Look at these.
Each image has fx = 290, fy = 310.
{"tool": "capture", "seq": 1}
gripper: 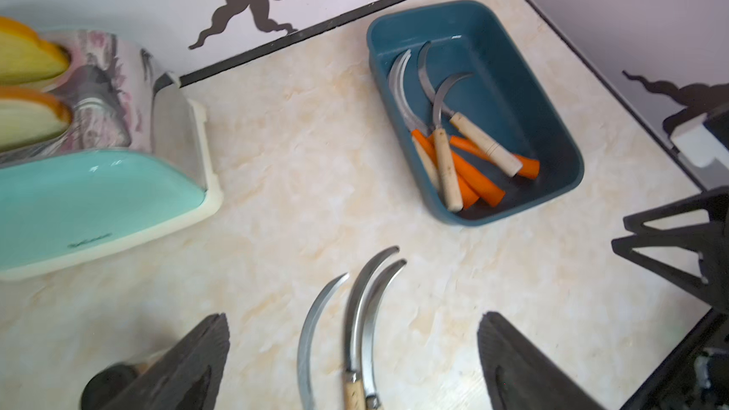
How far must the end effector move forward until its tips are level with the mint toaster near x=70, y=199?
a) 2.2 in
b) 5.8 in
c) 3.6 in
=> b
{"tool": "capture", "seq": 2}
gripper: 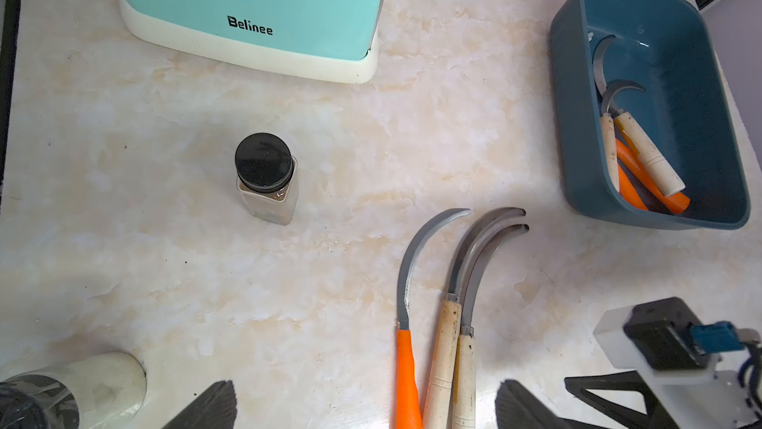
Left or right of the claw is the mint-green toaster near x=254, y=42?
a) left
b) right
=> a
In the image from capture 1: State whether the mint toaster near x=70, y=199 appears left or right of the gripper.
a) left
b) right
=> a
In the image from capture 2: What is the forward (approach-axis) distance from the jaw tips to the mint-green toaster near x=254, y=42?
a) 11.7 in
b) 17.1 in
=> a
